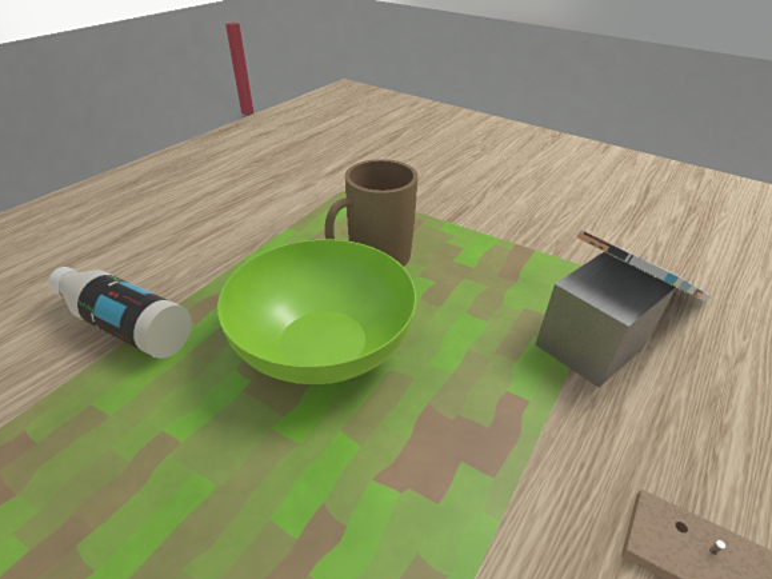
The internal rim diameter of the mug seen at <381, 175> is 7.0 centimeters.
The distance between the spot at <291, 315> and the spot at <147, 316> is 13.5 centimeters.
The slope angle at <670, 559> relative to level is 0 deg.
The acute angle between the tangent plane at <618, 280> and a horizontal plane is 0 deg.
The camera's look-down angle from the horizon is 39 deg.
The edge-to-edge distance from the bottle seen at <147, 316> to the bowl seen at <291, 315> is 4.4 centimeters.
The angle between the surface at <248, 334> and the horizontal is 42 deg.
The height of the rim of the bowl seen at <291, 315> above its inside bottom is 5.9 centimeters.
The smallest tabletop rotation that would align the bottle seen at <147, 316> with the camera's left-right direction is 29 deg.
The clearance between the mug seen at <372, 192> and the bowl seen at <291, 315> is 1.9 centimeters.
